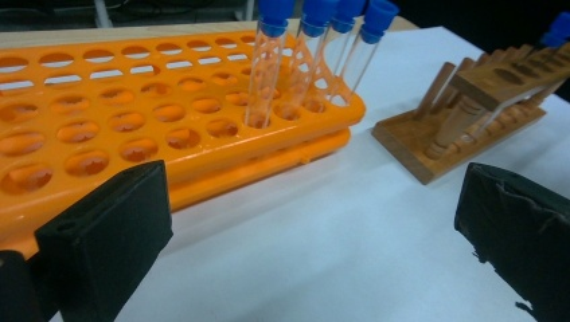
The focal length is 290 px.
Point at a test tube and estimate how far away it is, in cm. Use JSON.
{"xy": [266, 57], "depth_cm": 14.9}
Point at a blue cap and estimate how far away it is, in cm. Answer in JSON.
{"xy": [374, 16], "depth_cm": 15.8}
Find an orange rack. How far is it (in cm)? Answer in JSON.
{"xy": [113, 105], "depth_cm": 16.3}
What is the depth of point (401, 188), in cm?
23.3
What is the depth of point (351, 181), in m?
0.23
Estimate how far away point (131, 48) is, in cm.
20.4
